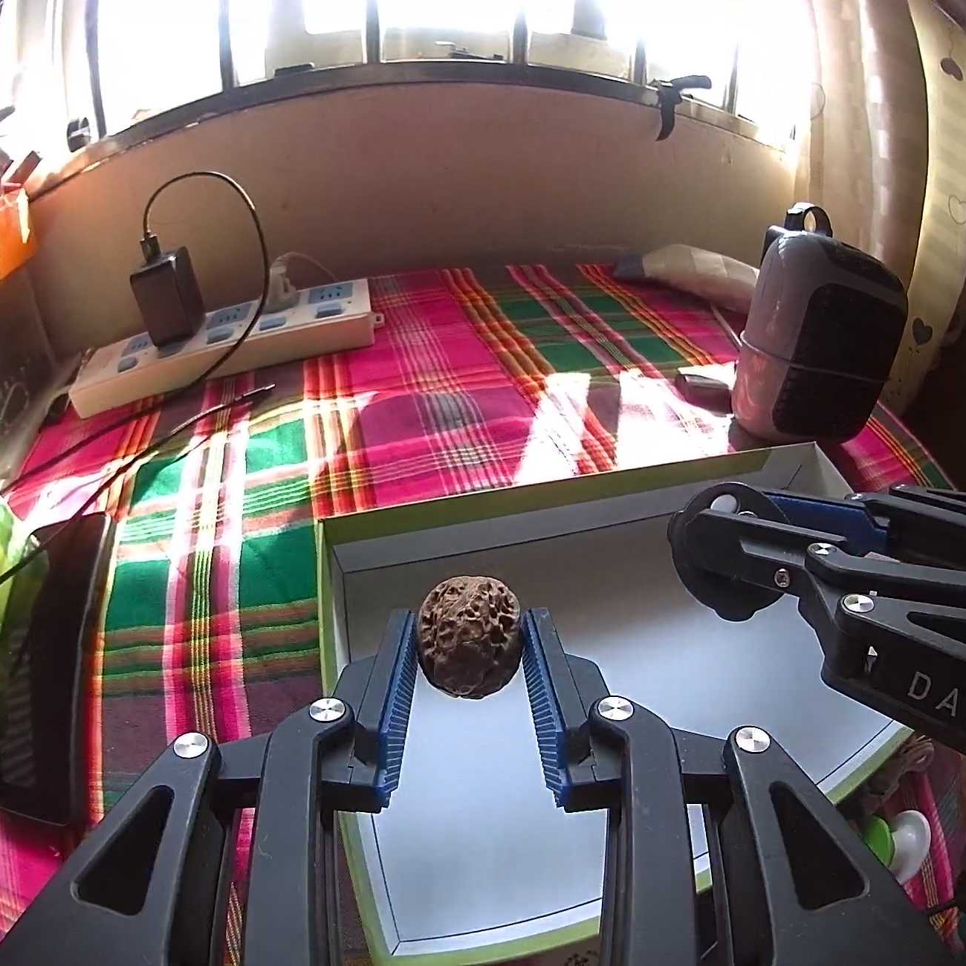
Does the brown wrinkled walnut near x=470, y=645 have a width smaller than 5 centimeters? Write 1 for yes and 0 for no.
1
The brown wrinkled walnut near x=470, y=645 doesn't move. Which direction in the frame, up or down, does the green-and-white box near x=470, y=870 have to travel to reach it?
up
